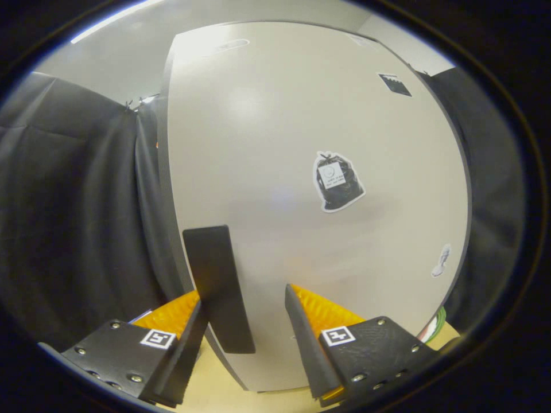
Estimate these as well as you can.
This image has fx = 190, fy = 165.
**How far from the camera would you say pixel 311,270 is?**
around 15.0 centimeters

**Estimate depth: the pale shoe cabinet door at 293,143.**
around 15.2 centimeters

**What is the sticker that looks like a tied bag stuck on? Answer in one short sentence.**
The sticker is on the large pale panel.

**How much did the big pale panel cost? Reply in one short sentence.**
The photo doesn't show what the panel cost, so I can't tell.

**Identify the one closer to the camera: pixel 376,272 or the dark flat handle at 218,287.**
the dark flat handle at 218,287

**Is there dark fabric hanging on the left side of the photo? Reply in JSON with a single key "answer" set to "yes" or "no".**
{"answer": "yes"}

